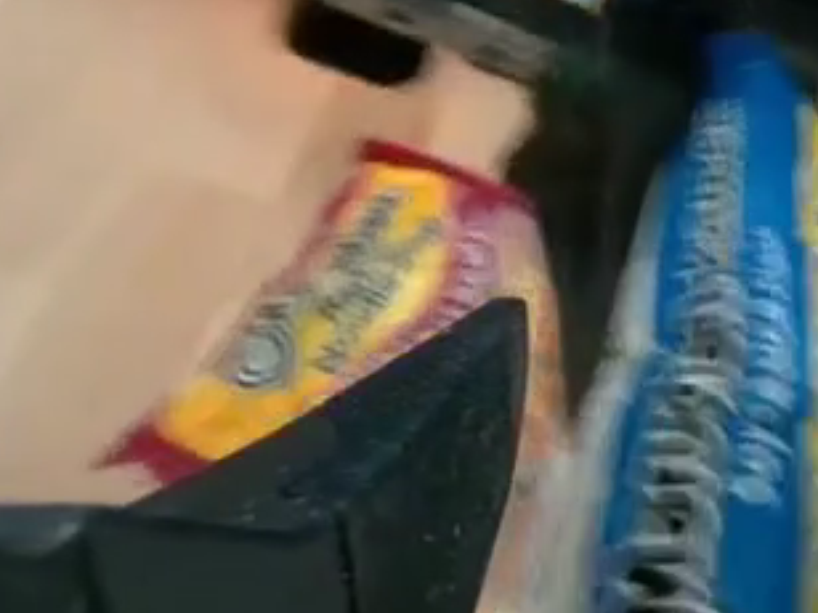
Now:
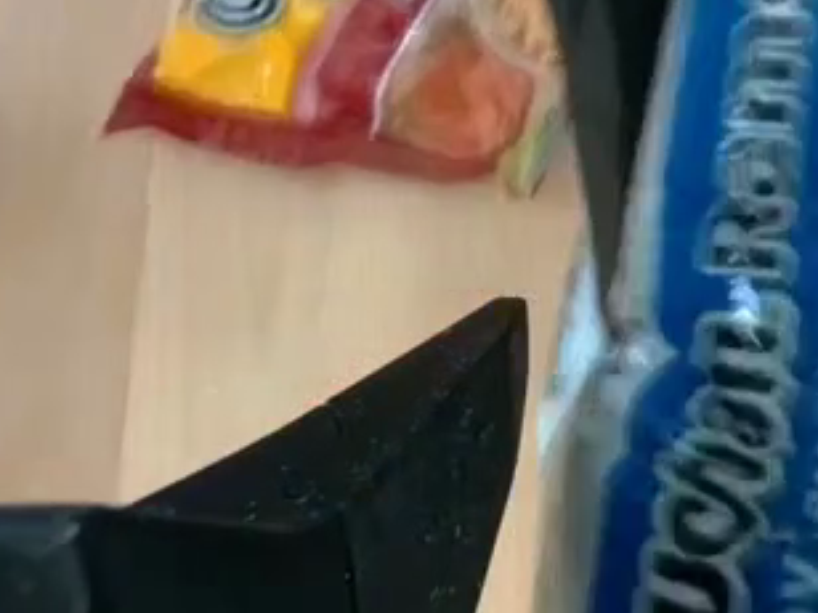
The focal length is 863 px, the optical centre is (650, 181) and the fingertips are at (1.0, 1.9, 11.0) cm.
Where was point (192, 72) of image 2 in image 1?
[196, 420]
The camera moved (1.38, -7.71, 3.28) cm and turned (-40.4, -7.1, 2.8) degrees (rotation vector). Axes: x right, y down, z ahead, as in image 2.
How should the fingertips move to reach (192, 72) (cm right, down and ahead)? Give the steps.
Same point in image 1: (196, 420)
Lens distortion: small
With the camera's turn undone = (196, 420) rotated by (40.4, 7.1, -2.8) degrees = (305, -196)
Parallax in y = -196 − 72 = -268 px
Pixels from centre = -196 − 181 = -377 px
Depth = (focal length × move down − pixels from centre × move ahead) / parallax = (863 × (-7.71) − (-377) × 3.28) / (-268) = (-6653.73 − (-1236.56)) / (-268) = -5417.17 / (-268) = 20.2 cm
Right of the camera = (x − centre x) × depth / focal length = (192 − 650) × 20.2 / 863 = -10.7 cm
Down from the camera = (y − centre y) × depth / focal length = (72 − 181) × 20.2 / 863 = -2.6 cm
From the fingertips = (right, down, depth) − fingertips = (-10.7, -2.6, 20.2) − (1.0, 1.9, 11.0) = (-11.7, -4.5, 9.2) cm
Between the fingers? no
